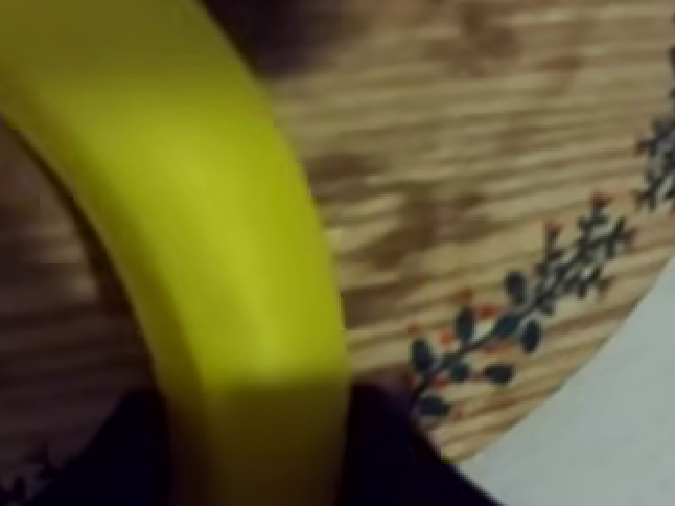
- Which of these is closer to the viewer: the round wooden board at (x=523, y=70) or the yellow banana at (x=184, y=176)?
- the yellow banana
- What's the depth to the spot at (x=377, y=180)? In metres, please.
- 0.165 meters
- How far into the scene is the spot at (x=47, y=404), counting from the camera? In metres, please.
- 0.153 meters
- Of the spot at (x=604, y=67) and the spot at (x=540, y=433), which lies nearer to the camera?
- the spot at (x=604, y=67)
- What depth would a depth sensor at the camera report for the spot at (x=97, y=249)? In metres, please.
- 0.147 meters
- Is the spot at (x=193, y=320) or is the spot at (x=640, y=42) the farther one from the camera?
- the spot at (x=640, y=42)
